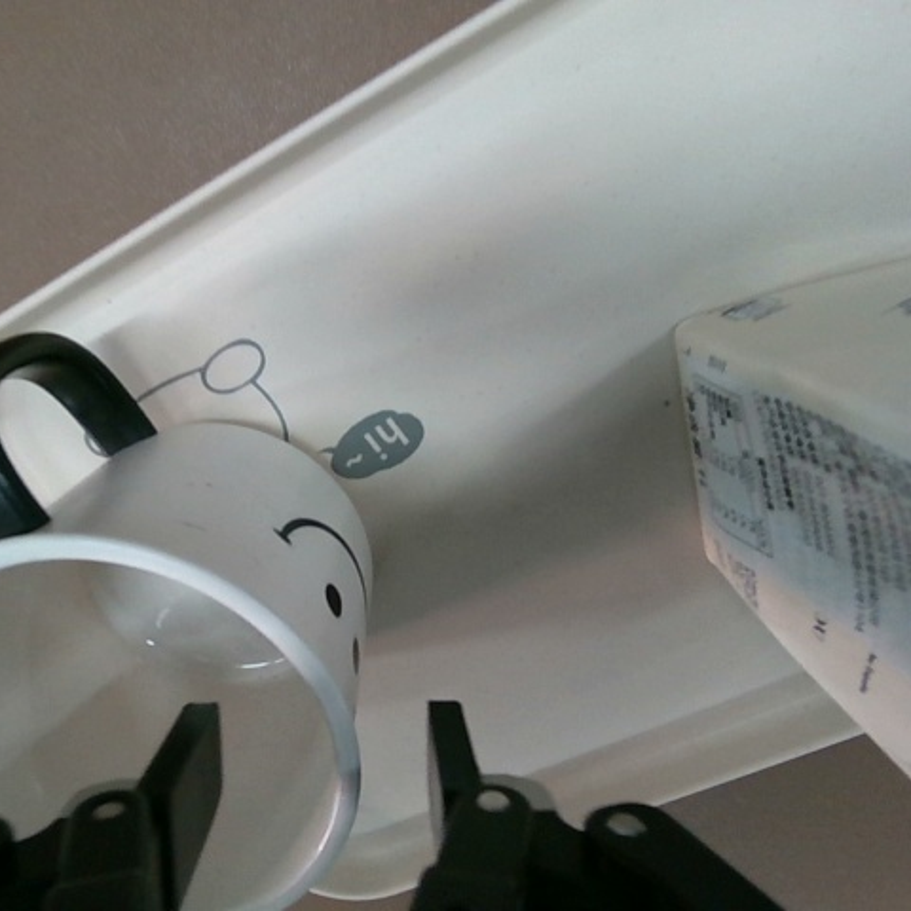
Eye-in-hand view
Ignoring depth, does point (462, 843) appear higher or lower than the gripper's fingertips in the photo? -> Lower
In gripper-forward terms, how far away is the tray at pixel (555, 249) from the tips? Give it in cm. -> 3.1
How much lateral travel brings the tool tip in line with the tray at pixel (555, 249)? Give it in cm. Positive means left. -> -5.7
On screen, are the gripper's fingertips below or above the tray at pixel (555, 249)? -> Below
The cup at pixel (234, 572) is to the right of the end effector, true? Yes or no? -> No
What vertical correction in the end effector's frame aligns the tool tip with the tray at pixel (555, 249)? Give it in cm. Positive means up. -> 11.4
